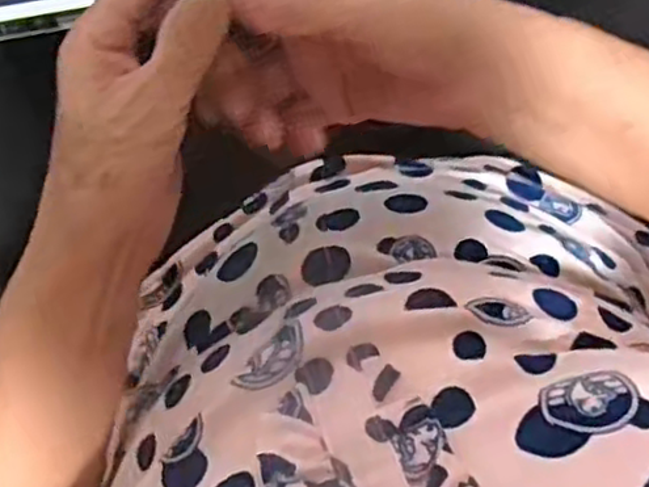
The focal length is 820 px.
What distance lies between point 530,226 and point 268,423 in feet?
0.526

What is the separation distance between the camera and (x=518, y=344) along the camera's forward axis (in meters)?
0.306

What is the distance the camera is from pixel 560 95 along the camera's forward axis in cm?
32.3

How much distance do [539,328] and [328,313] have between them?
0.078 meters

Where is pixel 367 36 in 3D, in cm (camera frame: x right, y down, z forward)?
(1.7, -8.0, 30.6)

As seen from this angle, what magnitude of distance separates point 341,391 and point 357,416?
0.041 feet

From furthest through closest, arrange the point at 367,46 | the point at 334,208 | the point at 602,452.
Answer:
the point at 334,208
the point at 367,46
the point at 602,452

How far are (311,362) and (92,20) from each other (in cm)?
15.2

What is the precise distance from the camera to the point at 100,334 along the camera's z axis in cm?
32.4

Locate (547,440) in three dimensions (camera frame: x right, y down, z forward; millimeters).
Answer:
(68, 58, 268)

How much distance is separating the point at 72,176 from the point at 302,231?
0.363ft

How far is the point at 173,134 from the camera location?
11.78 inches

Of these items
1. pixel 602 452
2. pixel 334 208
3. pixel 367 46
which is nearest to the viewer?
pixel 602 452

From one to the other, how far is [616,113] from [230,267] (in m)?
0.179

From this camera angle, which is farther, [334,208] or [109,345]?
[334,208]

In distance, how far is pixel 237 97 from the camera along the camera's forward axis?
1.027ft

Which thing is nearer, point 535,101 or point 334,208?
point 535,101

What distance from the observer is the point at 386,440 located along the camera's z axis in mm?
278

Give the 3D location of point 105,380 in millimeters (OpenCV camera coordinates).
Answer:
(-87, 52, 334)

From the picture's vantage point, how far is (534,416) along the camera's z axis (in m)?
0.276

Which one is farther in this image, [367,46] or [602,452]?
[367,46]

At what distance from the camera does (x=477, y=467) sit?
263 millimetres

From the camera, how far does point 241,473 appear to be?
0.930ft
